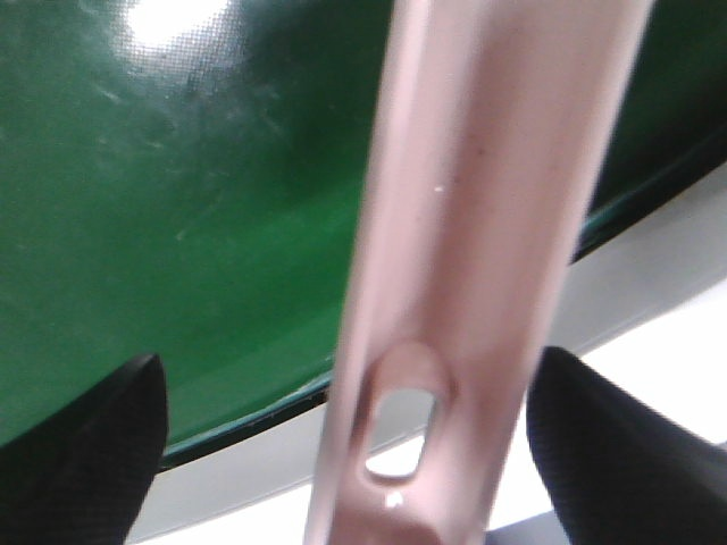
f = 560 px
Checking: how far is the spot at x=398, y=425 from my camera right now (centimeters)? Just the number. 18.2
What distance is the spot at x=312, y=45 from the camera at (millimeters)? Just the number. 147
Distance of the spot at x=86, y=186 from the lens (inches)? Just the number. 7.0
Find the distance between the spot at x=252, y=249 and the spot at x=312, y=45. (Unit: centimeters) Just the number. 7.2
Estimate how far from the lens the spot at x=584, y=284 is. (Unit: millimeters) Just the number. 159
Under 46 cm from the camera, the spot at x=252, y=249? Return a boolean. true
